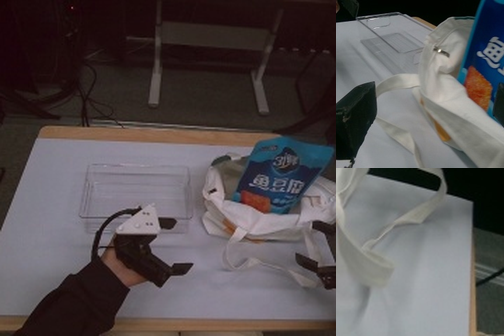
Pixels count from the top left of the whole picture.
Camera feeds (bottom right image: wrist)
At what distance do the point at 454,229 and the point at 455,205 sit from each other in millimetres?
66

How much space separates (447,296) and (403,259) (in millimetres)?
67

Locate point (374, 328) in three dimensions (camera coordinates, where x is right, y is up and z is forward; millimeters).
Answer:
(-42, -71, 269)

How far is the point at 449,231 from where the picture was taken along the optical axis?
42.0 cm

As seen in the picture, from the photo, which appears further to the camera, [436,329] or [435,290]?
[435,290]

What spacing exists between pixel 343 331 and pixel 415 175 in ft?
1.115

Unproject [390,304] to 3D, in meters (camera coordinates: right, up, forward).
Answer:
(-0.030, -0.053, 0.296)

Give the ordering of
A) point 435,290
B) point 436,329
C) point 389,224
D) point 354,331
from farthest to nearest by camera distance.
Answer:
1. point 389,224
2. point 435,290
3. point 436,329
4. point 354,331

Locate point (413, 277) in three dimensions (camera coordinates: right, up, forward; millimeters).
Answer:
(-8, -28, 334)

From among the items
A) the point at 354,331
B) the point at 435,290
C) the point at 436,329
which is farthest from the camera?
the point at 435,290

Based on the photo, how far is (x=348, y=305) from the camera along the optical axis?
279 mm

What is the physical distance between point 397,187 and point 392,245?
14.6 centimetres

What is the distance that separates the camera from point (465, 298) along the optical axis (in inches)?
13.10

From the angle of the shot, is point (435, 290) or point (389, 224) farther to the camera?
point (389, 224)

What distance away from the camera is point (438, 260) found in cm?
36.7

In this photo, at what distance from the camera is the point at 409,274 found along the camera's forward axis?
0.336 meters

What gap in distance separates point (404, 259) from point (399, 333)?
0.342ft

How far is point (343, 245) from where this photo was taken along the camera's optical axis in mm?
222

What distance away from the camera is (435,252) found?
1.239ft

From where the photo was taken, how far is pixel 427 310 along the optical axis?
1.000ft

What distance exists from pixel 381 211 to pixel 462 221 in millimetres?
119

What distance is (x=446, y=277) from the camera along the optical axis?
350 millimetres
